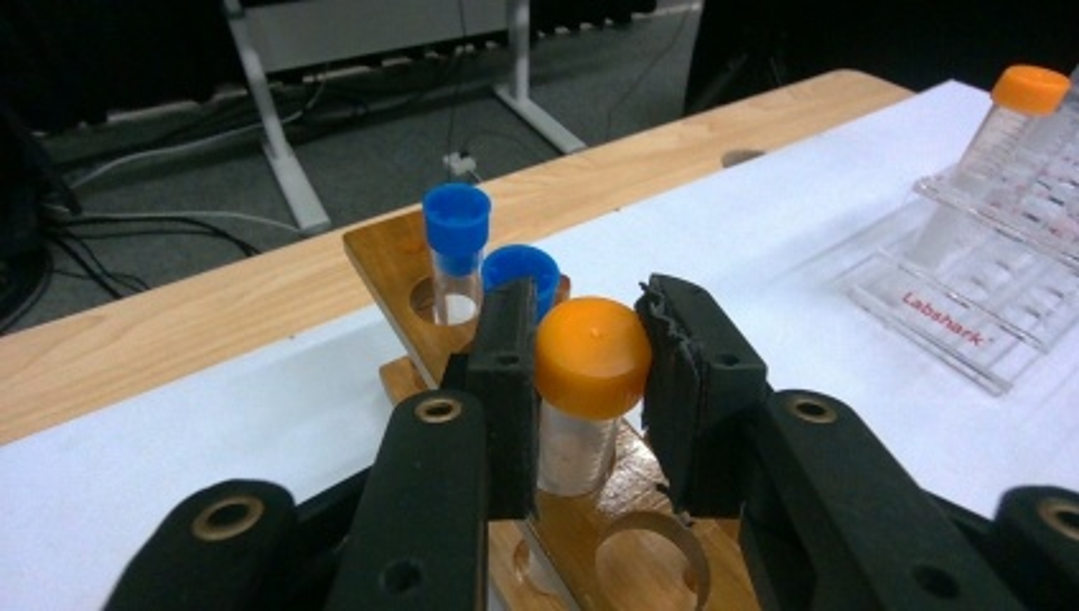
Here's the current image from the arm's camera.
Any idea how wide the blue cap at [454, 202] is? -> ~15 mm
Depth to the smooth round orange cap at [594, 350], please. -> ~87 mm
